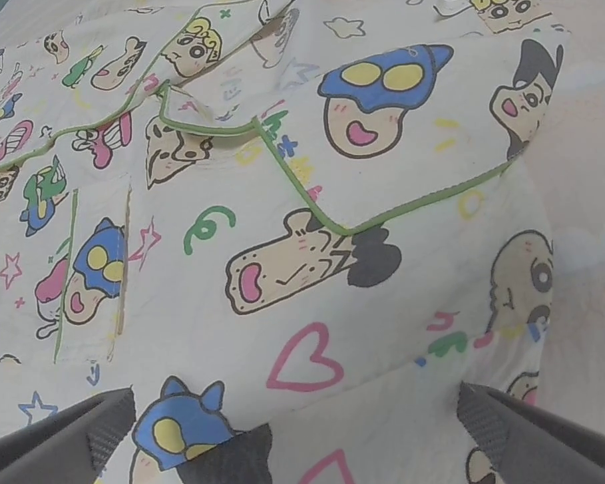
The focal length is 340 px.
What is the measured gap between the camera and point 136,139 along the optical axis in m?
0.164

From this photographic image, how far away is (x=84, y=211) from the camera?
0.519 ft

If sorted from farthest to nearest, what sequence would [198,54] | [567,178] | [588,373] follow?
[198,54] > [567,178] > [588,373]

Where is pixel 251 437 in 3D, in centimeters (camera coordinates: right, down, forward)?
(-1.5, 6.1, 9.9)

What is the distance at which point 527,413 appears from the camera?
6.8cm

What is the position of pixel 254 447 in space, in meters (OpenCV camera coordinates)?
(-0.014, 0.064, 0.098)

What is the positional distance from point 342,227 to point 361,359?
4.3 centimetres

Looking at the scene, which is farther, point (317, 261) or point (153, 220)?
point (153, 220)

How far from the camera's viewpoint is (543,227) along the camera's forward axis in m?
0.104

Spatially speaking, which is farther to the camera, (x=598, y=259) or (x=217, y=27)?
(x=217, y=27)

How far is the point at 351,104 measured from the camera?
125 millimetres

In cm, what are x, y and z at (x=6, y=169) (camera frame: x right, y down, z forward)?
(-22.5, -5.3, 20.6)

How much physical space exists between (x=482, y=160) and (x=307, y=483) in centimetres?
12.2

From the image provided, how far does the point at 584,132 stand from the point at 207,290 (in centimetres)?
16.4

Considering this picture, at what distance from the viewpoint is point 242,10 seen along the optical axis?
19.1 centimetres

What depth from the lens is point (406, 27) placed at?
158 mm

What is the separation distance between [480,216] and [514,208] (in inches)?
0.50

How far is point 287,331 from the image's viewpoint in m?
0.106

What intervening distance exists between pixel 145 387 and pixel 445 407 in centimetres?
10.1

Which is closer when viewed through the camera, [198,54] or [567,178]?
[567,178]

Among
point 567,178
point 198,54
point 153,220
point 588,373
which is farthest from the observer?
point 198,54

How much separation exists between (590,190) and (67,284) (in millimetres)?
229

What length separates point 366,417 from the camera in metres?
0.094
